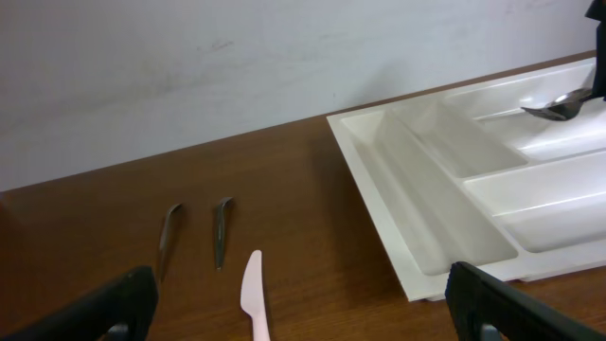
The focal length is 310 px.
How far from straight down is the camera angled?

57°

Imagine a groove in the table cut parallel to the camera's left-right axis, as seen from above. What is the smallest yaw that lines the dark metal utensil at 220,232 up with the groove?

85°

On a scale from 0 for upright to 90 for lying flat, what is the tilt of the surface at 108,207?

90°

